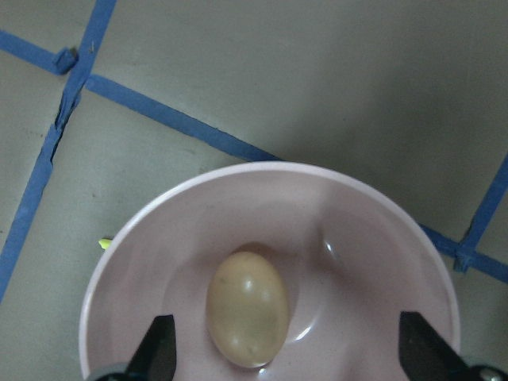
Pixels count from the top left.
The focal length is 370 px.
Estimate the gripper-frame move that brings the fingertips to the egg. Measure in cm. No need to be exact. left 2 cm, up 0 cm and forward 2 cm
